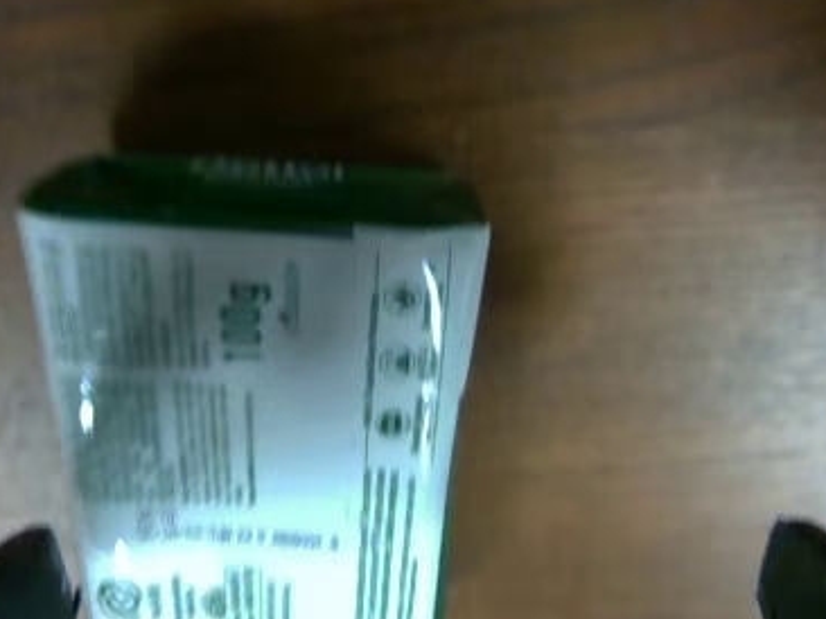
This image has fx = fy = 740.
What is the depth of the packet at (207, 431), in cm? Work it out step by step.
True size: about 5.2 cm
Endpoints: (59, 431), (457, 431)
Size in the image = 457 - 59 = 398 px
Distance = focal length * true size / size in the image = 740 * 5.2 / 398 = 9.7 cm
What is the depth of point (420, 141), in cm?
10.9
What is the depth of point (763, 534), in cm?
14.3
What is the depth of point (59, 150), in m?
0.109
